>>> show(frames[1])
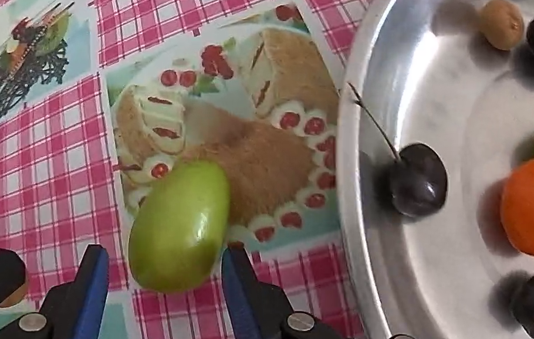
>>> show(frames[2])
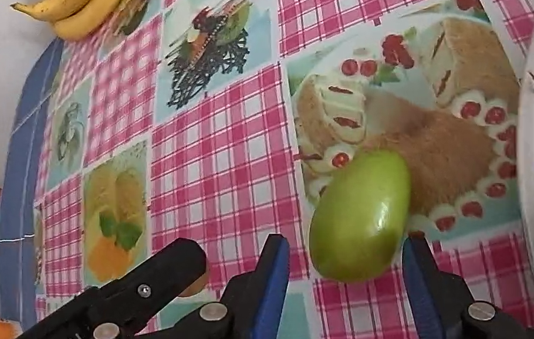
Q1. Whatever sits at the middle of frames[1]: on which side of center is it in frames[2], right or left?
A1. right

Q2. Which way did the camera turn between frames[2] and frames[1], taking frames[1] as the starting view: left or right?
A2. left

